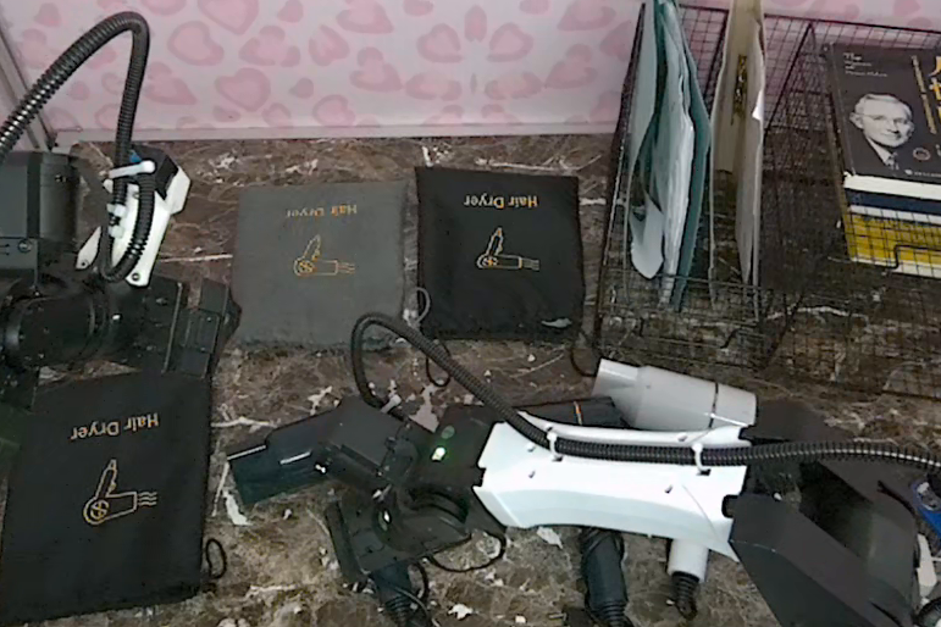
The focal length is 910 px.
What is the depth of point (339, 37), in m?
1.162
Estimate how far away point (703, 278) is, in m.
0.991
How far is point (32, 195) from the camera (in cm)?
51.1
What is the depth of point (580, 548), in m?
0.852
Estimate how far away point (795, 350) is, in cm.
101.7
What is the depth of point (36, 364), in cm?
46.9
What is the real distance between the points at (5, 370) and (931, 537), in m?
0.851
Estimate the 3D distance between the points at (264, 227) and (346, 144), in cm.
17.4
